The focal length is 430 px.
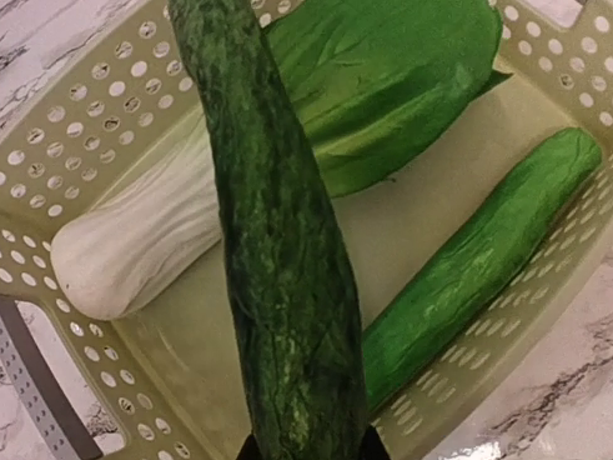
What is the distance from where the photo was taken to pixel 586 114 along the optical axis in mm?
196

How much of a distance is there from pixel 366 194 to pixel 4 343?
0.177 meters

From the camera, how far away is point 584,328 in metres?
0.184

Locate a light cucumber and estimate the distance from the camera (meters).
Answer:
(481, 264), 0.172 meters

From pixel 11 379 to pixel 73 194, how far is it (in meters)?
0.117

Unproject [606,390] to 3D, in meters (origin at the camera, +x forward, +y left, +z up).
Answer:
(0.173, -0.154, -0.081)

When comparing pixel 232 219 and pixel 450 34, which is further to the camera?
pixel 450 34

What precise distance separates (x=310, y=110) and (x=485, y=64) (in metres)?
0.076

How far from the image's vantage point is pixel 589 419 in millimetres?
171

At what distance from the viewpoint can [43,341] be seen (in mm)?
220

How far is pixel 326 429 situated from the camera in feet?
0.228

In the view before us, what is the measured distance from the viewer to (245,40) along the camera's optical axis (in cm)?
9.4

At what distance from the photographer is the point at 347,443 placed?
0.231 feet

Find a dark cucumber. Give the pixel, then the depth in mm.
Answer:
[269,250], 77 mm

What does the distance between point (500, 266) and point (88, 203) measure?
22.1 centimetres

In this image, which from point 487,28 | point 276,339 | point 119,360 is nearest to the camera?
point 276,339

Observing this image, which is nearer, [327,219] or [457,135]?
[327,219]

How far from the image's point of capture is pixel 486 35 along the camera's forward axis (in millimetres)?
156

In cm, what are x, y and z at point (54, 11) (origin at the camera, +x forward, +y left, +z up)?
(30.3, 22.3, 19.5)
